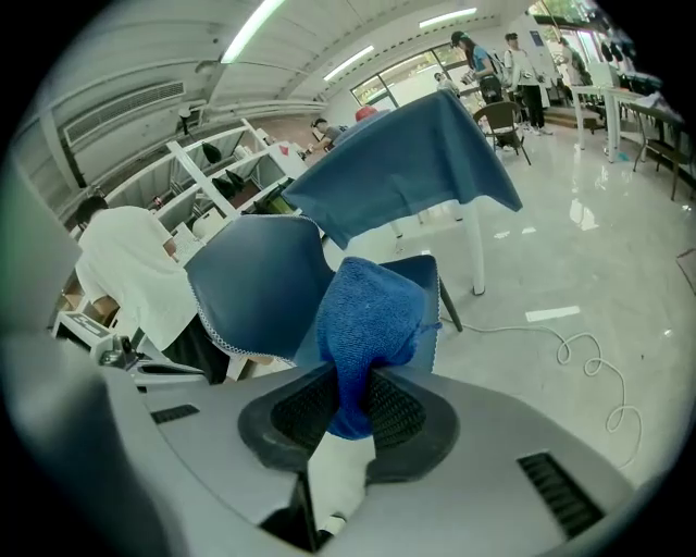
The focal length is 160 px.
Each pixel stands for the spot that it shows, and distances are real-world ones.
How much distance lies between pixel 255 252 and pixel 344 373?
48.5cm

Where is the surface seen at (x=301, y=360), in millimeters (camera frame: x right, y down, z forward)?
(-140, 238, 441)

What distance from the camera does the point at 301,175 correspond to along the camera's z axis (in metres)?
0.481

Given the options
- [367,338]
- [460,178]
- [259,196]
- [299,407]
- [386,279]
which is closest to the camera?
[299,407]

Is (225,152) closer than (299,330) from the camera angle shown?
No

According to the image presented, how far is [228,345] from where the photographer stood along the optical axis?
11.68 inches

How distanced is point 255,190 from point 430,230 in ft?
7.760

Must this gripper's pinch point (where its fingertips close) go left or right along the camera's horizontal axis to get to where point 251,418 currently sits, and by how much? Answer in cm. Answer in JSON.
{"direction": "left", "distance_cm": 2.7}

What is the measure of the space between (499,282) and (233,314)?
1.070 metres

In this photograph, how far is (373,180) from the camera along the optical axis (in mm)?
438

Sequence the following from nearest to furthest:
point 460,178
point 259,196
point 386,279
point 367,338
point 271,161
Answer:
point 367,338, point 386,279, point 460,178, point 259,196, point 271,161

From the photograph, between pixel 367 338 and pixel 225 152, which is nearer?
pixel 367 338

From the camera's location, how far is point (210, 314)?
0.309 metres

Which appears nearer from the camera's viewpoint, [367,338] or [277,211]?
[367,338]

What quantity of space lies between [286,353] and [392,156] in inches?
24.82

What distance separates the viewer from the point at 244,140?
5.140 ft

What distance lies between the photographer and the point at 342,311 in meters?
0.110

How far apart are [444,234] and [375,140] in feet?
3.223

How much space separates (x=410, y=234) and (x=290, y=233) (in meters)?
1.099

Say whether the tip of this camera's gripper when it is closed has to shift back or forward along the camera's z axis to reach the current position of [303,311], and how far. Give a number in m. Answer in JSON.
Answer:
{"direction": "forward", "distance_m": 0.418}

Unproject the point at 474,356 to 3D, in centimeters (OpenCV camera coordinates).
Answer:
(50.0, 30.8, 52.9)

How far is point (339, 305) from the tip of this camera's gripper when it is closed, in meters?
0.036

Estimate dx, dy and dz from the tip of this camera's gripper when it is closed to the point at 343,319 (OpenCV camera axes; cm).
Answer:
(0.3, -2.7, 0.0)

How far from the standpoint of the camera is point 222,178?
1.215 meters

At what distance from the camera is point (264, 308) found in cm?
43.6

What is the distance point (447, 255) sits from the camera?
3.141 ft

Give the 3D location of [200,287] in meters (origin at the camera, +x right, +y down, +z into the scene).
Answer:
(-0.383, 0.021, 0.335)
